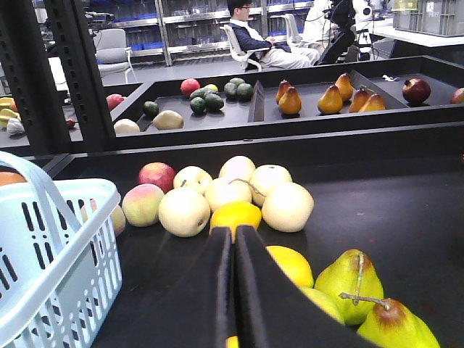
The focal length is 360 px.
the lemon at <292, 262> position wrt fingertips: 3.1 inches right, 7.9 inches down, 10.4 inches forward
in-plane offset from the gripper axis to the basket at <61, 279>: 6.3 inches left, 6.2 inches down
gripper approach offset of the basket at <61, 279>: 7.2 inches
